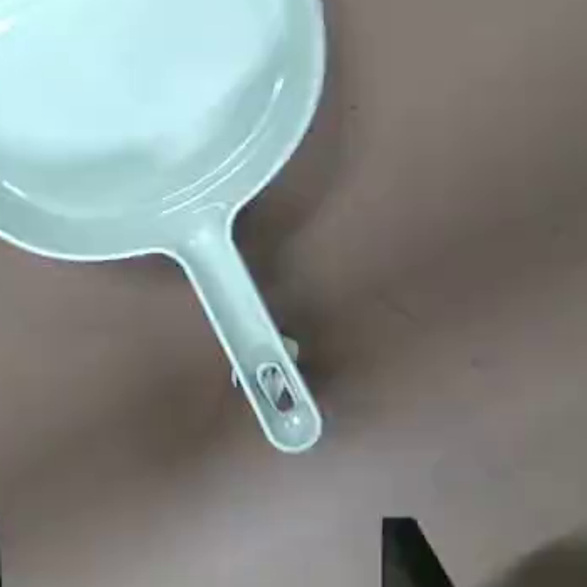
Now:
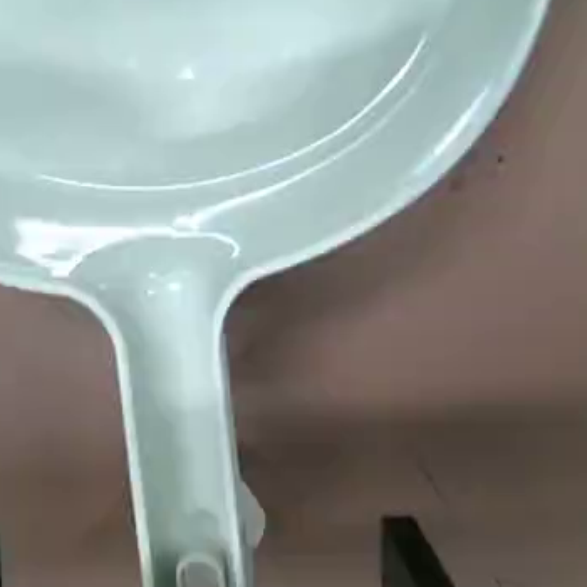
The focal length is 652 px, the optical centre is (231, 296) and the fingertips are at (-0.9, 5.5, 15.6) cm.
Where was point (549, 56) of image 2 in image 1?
[354, 42]
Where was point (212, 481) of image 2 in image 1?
[261, 329]
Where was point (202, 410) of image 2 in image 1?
[243, 295]
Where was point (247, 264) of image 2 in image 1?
[235, 206]
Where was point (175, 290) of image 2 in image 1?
[204, 236]
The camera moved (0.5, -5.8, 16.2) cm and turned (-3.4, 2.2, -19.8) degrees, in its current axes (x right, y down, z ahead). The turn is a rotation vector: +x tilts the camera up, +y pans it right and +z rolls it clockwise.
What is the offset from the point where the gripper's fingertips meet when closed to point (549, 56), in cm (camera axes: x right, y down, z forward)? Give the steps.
In image 1: (354, 42)
Lens distortion: small
With the camera's turn undone = (354, 42) rotated by (3.4, -2.2, 19.8) degrees = (418, 53)
Parallax in x = 418 - 549 = -131 px
Pixels from centre = 418 - 231 = 187 px
Depth = (focal length × move right - pixels from centre × move ahead) / parallax = (652 × 0.5 - 187 × 16.2) / (-131) = (326 - 3029.4) / (-131) = -2703.4 / (-131) = 20.6 cm
Right of the camera = (x - centre x) × depth / focal length = (549 - 231) × 20.6 / 652 = 10.0 cm
Down from the camera = (y - centre y) × depth / focal length = (56 - 296) × 20.6 / 652 = -7.6 cm
Offset = (right, down, depth) - fingertips = (10.0, -7.6, 20.6) - (-0.9, 5.5, 15.6) = (10.9, -13.1, 5.0) cm
Between the fingers? no
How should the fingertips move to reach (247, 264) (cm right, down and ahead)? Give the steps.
In image 1: (235, 206)
Lens distortion: small
With the camera's turn undone = (235, 206) rotated by (3.4, -2.2, 19.8) degrees = (248, 169)
Parallax in y = 169 - 264 = -95 px
Pixels from centre = 169 - 296 = -127 px
Depth = (focal length × move down - pixels from centre × move ahead) / parallax = (652 × (-5.8) - (-127) × 16.2) / (-95) = (-3781.6 - (-2057.4)) / (-95) = -1724.2 / (-95) = 18.1 cm
Right of the camera = (x - centre x) × depth / focal length = (247 - 231) × 18.1 / 652 = 0.4 cm
Down from the camera = (y - centre y) × depth / focal length = (264 - 296) × 18.1 / 652 = -0.9 cm
Offset = (right, down, depth) - fingertips = (0.4, -0.9, 18.1) - (-0.9, 5.5, 15.6) = (1.3, -6.4, 2.5) cm
Between the fingers? no
